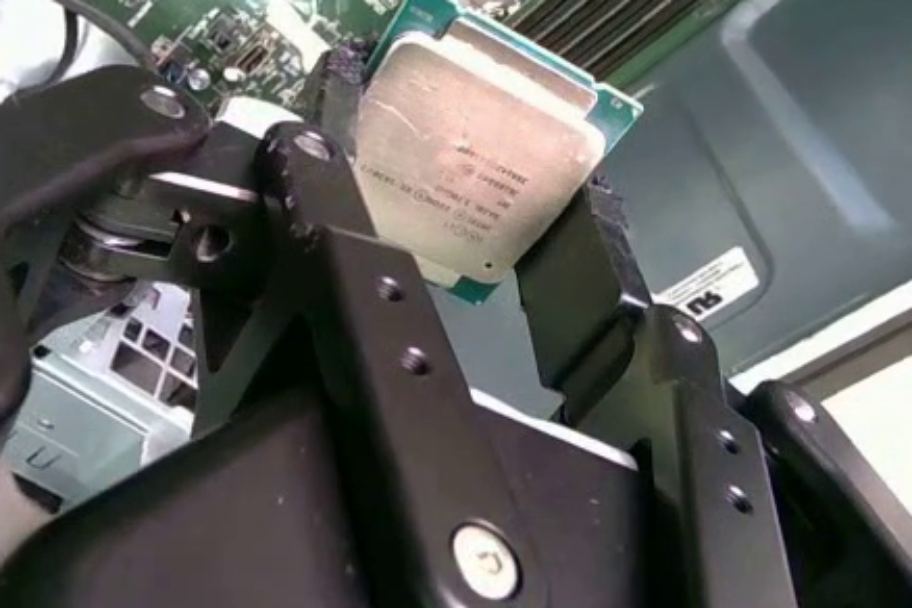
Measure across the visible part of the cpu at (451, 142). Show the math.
True span ≈ 4.3 cm
Endpoints: (361, 90), (563, 207)
Span in the image = √((563 − 361)² + (207 − 90)²) = 233 px
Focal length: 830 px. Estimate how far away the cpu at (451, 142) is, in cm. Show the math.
Depth = focal length × true span ÷ span in the image = 830 × 4.3 ÷ 233 = 15.3 cm
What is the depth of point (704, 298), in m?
0.217
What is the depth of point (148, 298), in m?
0.324
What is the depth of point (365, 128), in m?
0.143
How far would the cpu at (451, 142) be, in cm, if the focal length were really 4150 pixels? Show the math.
Depth = focal length × true span ÷ span in the image = 4150 × 4.3 ÷ 233 = 76.6 cm
